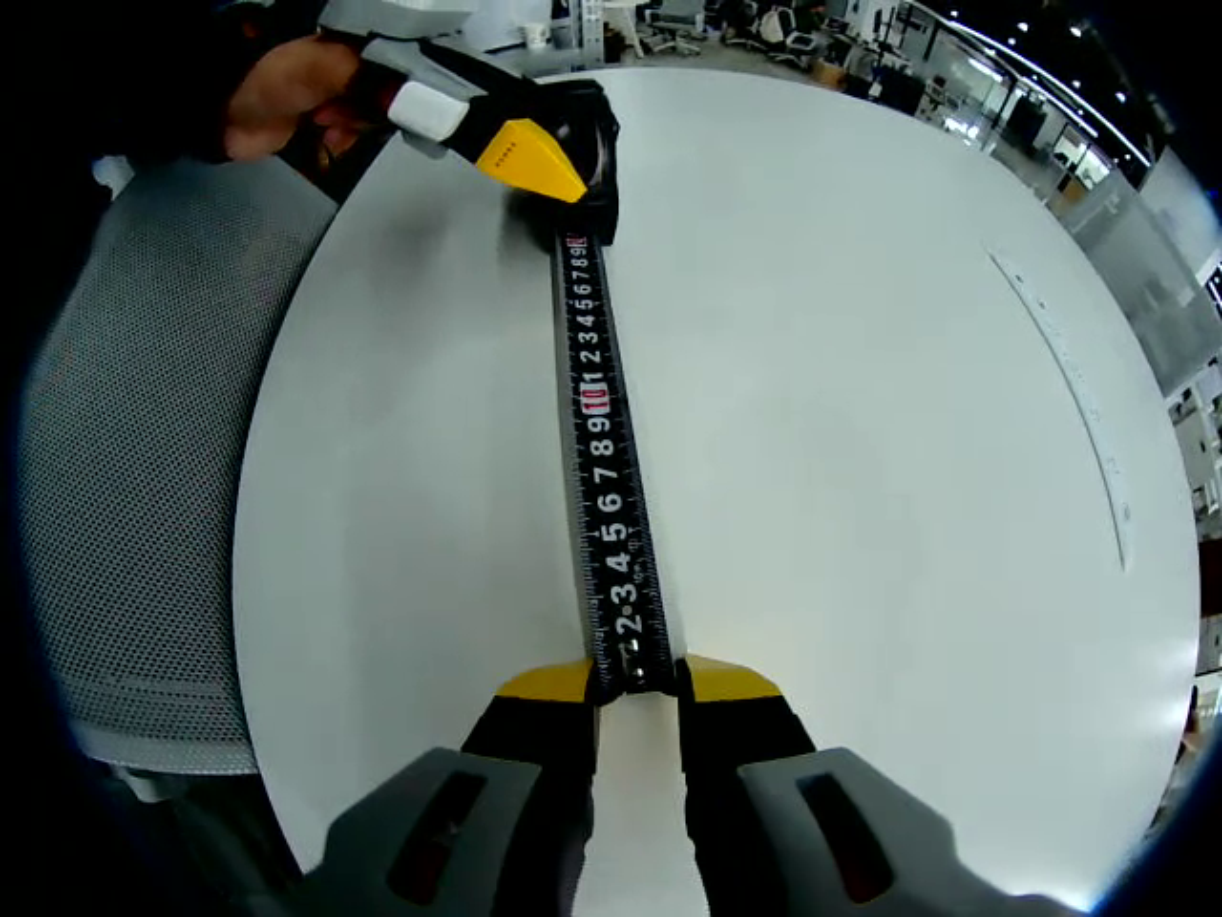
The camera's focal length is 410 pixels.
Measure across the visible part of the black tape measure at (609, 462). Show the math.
True size ~ 2.2 cm
Endpoints: (570, 469), (636, 459)
Apparent size = sqrt((636 - 570)**2 + (469 - 459)**2) = 67 px
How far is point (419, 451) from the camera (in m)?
0.154
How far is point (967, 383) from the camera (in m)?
0.166
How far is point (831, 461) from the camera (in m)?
0.151
